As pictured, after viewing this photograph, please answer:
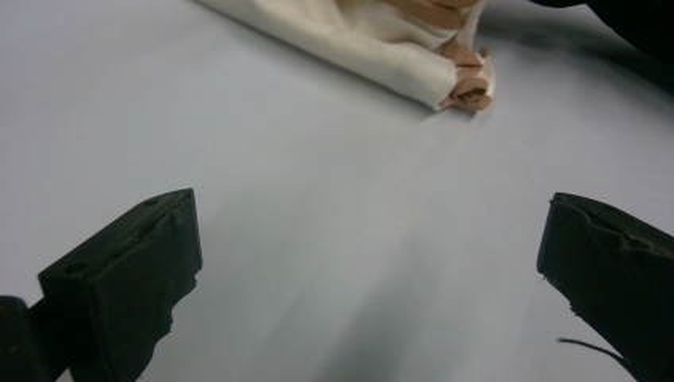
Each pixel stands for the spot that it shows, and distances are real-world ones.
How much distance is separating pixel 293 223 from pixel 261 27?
6.13 inches

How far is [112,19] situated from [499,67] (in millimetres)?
280

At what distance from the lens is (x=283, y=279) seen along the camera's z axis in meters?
0.144

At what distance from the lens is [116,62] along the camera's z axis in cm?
20.6

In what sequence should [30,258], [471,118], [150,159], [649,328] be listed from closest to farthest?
[649,328] < [30,258] < [150,159] < [471,118]

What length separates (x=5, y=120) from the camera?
17.1 cm

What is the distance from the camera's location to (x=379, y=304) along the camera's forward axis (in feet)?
0.471

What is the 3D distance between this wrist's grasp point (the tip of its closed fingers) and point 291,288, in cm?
5.2

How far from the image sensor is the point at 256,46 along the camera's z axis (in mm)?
235

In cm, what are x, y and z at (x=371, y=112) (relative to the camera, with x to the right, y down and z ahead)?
(2.1, -4.9, 21.2)

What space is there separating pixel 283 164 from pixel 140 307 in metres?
0.120

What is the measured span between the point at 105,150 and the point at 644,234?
0.204m

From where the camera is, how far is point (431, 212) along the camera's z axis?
0.175 m

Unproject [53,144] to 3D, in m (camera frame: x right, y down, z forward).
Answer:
(-0.138, -0.023, 0.166)

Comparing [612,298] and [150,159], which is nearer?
[612,298]

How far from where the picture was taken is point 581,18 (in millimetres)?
345

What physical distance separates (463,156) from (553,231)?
125 millimetres

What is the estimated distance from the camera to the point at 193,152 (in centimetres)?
17.5

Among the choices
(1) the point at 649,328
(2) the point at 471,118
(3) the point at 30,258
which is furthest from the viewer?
(2) the point at 471,118

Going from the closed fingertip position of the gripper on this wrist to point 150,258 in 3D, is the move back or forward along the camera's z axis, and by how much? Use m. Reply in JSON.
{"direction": "back", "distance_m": 0.046}

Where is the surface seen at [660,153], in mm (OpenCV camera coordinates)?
(221, -26, 234)

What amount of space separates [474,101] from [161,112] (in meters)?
0.185

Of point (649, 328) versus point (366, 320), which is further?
point (366, 320)

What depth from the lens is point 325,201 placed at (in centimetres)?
16.9

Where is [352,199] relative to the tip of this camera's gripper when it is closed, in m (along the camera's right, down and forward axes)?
(-0.002, -0.003, 0.059)

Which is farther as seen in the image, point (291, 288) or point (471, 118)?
point (471, 118)

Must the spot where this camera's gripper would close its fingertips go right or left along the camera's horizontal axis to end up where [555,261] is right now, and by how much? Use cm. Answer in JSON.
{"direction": "right", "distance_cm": 4.3}
